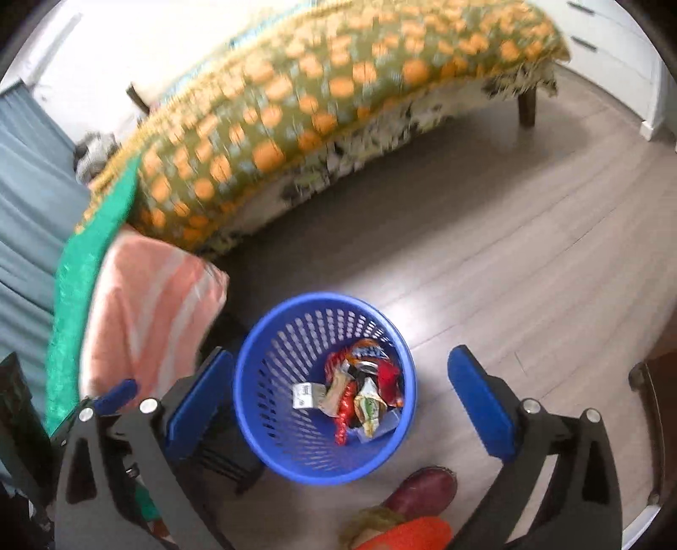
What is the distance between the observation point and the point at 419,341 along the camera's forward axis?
515 millimetres

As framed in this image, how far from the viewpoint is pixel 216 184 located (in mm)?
403

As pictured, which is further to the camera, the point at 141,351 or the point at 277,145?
the point at 277,145

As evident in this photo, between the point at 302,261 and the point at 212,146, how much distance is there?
0.405 m

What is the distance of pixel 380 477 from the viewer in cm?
42.5

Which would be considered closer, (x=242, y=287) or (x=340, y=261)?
(x=340, y=261)

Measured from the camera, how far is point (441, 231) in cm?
59.2

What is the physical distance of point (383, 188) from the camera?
2.350 ft

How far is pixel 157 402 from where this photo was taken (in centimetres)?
6.2

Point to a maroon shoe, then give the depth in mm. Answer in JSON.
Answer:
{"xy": [423, 491], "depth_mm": 328}

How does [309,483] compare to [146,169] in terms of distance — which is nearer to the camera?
[309,483]

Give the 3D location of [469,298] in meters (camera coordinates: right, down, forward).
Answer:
(0.281, 0.041, 0.506)

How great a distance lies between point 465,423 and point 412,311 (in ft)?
0.878

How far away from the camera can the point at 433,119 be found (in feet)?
1.650

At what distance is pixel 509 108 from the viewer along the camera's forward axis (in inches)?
26.22

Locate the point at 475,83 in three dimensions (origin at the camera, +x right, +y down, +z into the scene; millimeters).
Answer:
(327, -467, 420)

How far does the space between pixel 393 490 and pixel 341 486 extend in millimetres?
118

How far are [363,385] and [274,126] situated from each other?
481 millimetres
